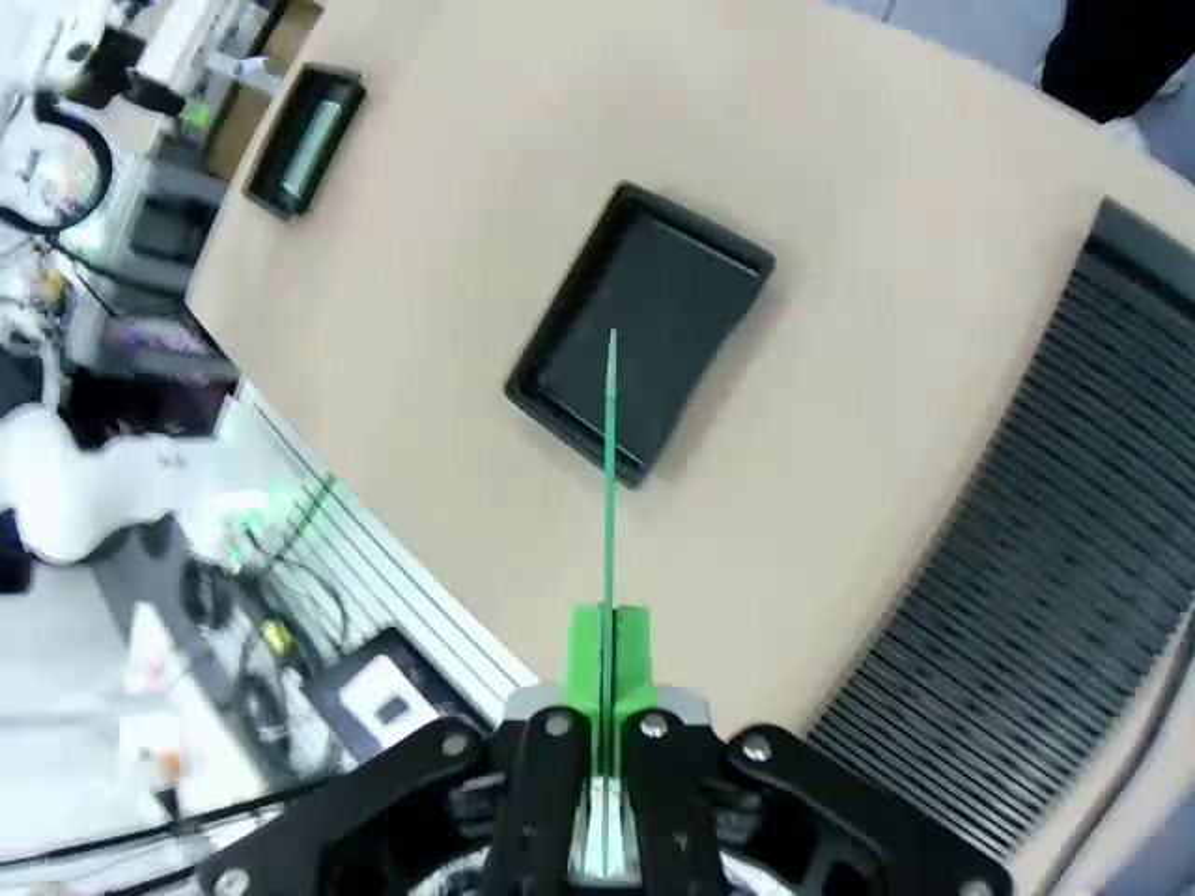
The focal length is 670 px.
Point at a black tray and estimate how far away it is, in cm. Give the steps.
Position in the image: (661, 275)
Edge pixels: (569, 445), (700, 217)
Size in the image = sqrt((700 - 569)**2 + (445 - 217)**2) = 263 px
Real size ~ 19.1 cm
Depth = focal length * real size / size in the image = 670 * 19.1 / 263 = 48.7 cm
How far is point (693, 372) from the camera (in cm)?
47.4
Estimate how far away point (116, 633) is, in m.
2.647
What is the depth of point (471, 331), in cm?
57.2
